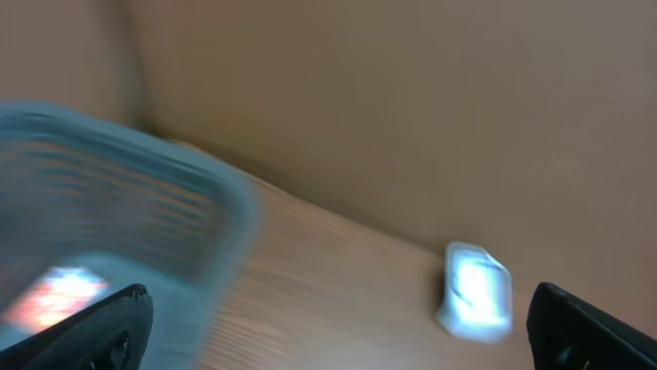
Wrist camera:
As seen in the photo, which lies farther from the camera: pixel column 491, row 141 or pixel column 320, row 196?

Pixel column 320, row 196.

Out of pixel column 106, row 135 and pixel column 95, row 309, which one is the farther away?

Pixel column 106, row 135.

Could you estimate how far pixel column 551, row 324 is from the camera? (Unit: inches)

3.0 in.

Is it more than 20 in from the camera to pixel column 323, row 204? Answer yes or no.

Yes.

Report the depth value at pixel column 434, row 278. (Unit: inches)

25.4 in.

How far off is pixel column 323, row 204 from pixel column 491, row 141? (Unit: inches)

13.4 in.

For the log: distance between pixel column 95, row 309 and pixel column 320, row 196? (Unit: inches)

24.7 in.

